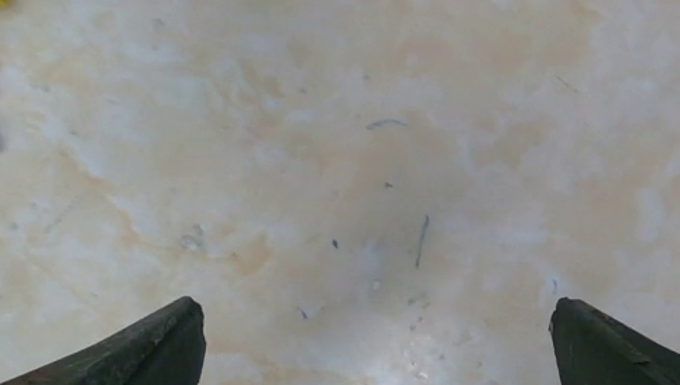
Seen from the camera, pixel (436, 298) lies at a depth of 27.4 cm.
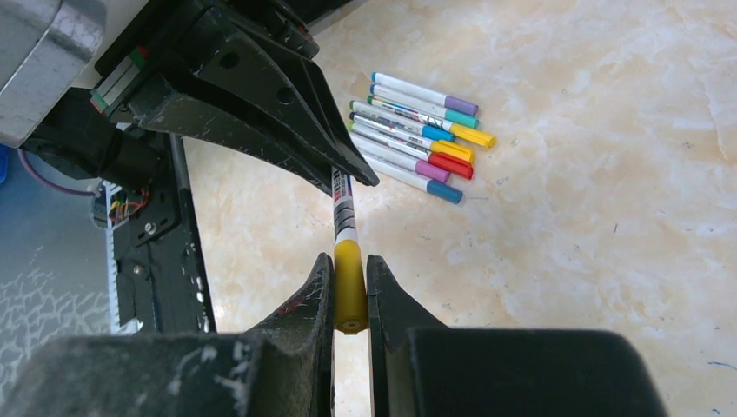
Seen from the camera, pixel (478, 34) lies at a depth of 38.1 cm.
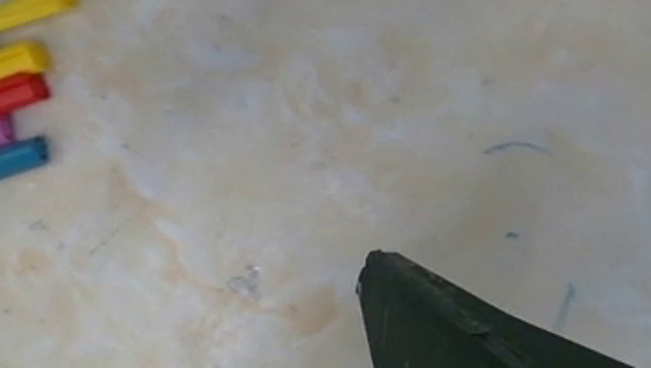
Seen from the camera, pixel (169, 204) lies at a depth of 28.9 cm.
